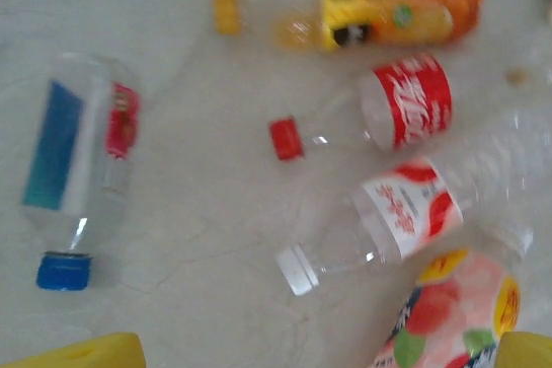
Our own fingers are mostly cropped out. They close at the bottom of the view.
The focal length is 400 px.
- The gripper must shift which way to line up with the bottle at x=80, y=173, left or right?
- Left
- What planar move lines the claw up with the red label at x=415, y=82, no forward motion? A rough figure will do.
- 7 cm right; 3 cm up
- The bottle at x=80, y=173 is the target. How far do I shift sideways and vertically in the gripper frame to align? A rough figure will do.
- 16 cm left; 3 cm down
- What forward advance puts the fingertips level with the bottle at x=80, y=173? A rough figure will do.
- About 18 cm
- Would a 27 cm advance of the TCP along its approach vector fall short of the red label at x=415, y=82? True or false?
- False
